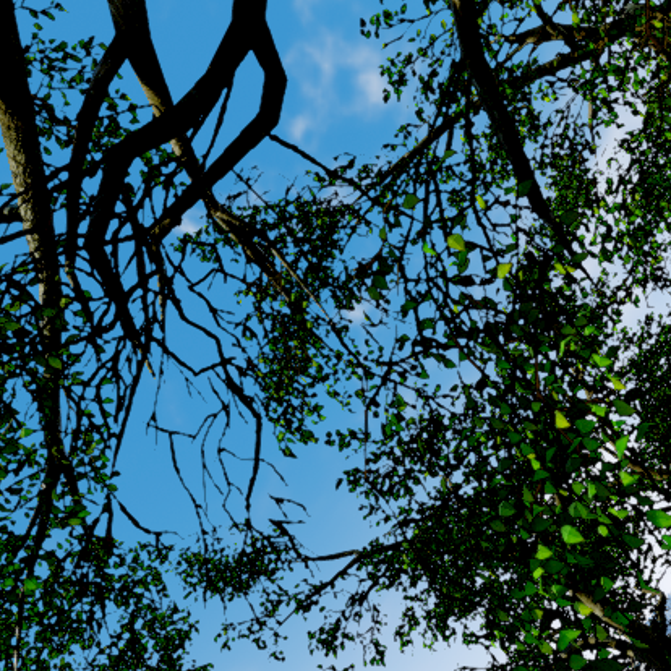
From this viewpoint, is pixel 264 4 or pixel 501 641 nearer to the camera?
pixel 264 4

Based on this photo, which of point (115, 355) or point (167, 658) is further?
point (167, 658)

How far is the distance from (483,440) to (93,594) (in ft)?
25.3

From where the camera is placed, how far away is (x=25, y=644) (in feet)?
33.7

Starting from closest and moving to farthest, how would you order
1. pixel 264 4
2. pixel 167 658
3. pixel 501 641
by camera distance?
pixel 264 4 < pixel 501 641 < pixel 167 658

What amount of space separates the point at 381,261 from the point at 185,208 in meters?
1.21

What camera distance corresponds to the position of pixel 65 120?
8.12m

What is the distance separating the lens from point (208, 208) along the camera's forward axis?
3.00 meters

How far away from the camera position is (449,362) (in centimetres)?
422

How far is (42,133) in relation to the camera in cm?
766

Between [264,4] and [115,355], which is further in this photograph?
[264,4]

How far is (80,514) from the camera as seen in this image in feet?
20.1

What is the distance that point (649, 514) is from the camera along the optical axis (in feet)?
7.77

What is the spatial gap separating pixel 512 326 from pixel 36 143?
15.6 feet

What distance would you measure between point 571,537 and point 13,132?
18.3 ft

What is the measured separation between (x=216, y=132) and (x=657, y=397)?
22.0 metres

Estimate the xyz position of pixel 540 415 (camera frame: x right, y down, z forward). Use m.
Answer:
(1.43, 0.57, 3.42)

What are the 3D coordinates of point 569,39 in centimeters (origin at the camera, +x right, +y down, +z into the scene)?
(420, -515, 941)

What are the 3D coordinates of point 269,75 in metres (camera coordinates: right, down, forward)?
(-0.34, -1.42, 3.10)

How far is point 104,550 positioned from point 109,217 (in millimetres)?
9054

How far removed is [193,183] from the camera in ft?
9.71

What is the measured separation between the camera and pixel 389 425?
4.12 m

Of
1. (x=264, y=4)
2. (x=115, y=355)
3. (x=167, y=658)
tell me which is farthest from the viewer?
(x=167, y=658)
